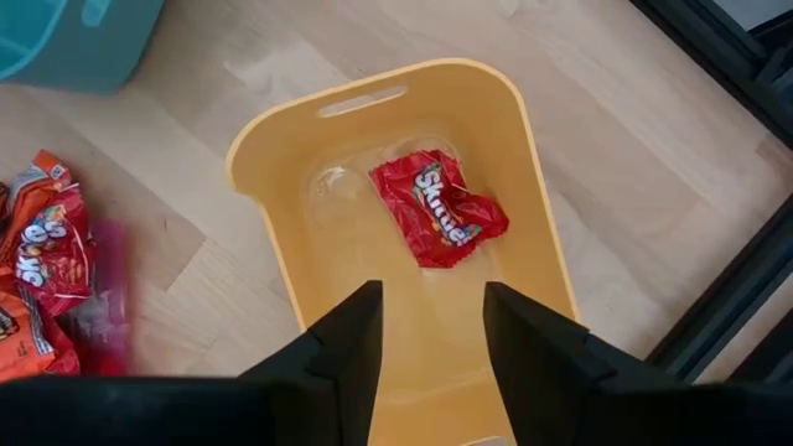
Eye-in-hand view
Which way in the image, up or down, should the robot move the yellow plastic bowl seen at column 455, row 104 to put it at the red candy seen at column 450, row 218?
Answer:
Down.
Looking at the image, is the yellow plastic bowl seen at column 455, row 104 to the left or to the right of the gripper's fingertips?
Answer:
Right.
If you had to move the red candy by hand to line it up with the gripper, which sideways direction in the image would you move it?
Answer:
Left.
